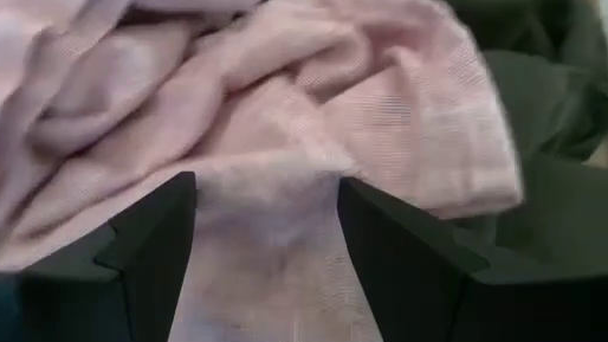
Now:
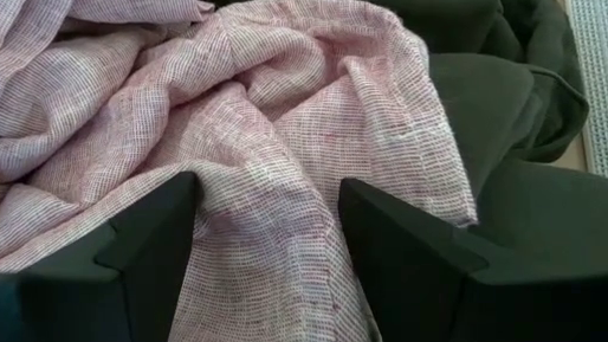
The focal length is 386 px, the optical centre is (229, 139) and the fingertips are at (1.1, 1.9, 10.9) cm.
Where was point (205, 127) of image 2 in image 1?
[254, 113]
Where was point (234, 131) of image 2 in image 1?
[281, 117]
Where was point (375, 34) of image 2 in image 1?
[423, 25]
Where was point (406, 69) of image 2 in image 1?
[454, 57]
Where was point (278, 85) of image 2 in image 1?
[324, 76]
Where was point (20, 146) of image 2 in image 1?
[77, 124]
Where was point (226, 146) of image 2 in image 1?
[274, 131]
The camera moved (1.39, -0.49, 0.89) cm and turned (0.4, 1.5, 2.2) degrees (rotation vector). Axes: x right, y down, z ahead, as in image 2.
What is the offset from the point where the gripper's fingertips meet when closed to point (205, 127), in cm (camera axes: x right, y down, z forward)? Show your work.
In image 1: (254, 113)
Lens distortion: small
With the camera's turn undone = (254, 113) rotated by (-0.4, -1.5, -2.2) degrees = (243, 115)
Shift in x = 243 - 205 = 38 px
Pixels from centre = 243 - 229 = 14 px
Depth = (focal length * move right - pixels from centre * move ahead) / shift = (386 * 1.39 - 14 * 0.89) / 38 = (536.54 - 12.46) / 38 = 524.08 / 38 = 13.8 cm
Right of the camera = (x - centre x) * depth / focal length = (205 - 229) * 13.8 / 386 = -0.9 cm
Down from the camera = (y - centre y) * depth / focal length = (127 - 139) * 13.8 / 386 = -0.4 cm
From the fingertips = (right, down, depth) - fingertips = (-0.9, -0.4, 13.8) - (1.1, 1.9, 10.9) = (-2.0, -2.3, 2.9) cm
Between the fingers? no
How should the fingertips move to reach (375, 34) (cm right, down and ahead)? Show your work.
In image 1: (423, 25)
Lens distortion: small
With the camera's turn undone = (423, 25) rotated by (-0.4, -1.5, -2.2) degrees = (406, 22)
Shift in x = 406 - 375 = 31 px
Pixels from centre = 406 - 229 = 177 px
Depth = (focal length * move right - pixels from centre * move ahead) / shift = (386 * 1.39 - 177 * 0.89) / 31 = (536.54 - 157.53) / 31 = 379.01 / 31 = 12.2 cm
Right of the camera = (x - centre x) * depth / focal length = (375 - 229) * 12.2 / 386 = 4.6 cm
Down from the camera = (y - centre y) * depth / focal length = (34 - 139) * 12.2 / 386 = -3.3 cm
From the fingertips = (right, down, depth) - fingertips = (4.6, -3.3, 12.2) - (1.1, 1.9, 10.9) = (3.5, -5.2, 1.3) cm
Between the fingers? no
